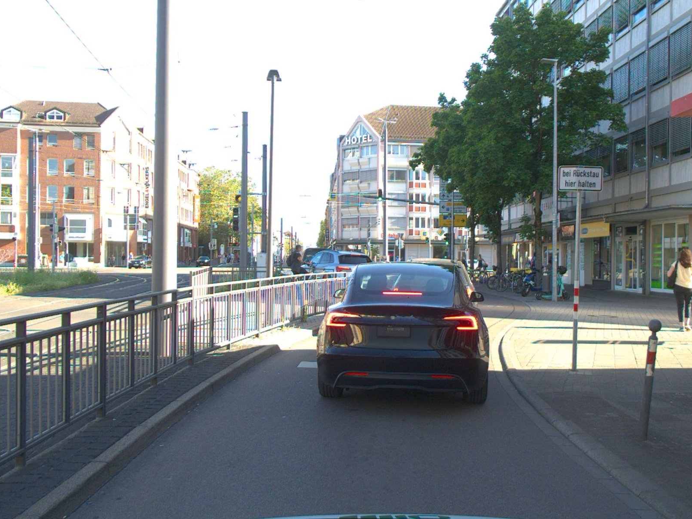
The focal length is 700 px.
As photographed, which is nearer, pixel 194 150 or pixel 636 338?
pixel 636 338

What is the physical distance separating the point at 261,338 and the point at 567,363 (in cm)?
485

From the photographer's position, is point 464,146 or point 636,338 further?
point 464,146

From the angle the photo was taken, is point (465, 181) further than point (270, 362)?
Yes

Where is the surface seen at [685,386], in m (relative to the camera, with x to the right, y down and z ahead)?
(3.99, 1.42, 8.14)

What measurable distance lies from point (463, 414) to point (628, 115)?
1105 inches

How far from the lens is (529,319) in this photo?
669 inches

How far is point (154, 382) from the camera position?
736cm

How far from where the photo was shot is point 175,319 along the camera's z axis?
8125 millimetres

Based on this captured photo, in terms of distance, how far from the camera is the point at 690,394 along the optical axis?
25.4 ft

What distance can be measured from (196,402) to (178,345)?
4.52ft

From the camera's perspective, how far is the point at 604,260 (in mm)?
36251

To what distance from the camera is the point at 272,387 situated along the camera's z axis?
822cm

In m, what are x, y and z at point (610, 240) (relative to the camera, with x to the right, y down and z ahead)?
(12.56, -0.86, 32.96)

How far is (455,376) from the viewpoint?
678 cm

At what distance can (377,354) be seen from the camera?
6.82 metres

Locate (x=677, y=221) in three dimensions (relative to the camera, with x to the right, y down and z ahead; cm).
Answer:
(1288, -141, 2686)

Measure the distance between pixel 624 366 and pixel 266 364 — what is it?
5023mm

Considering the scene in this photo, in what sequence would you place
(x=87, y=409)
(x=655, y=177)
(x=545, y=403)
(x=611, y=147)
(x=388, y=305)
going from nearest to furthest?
(x=87, y=409) < (x=388, y=305) < (x=545, y=403) < (x=655, y=177) < (x=611, y=147)

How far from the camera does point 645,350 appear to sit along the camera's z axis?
1139cm

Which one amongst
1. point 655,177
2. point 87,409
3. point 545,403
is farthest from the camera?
point 655,177

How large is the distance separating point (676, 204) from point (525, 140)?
7581mm

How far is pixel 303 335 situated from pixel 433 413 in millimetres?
5834
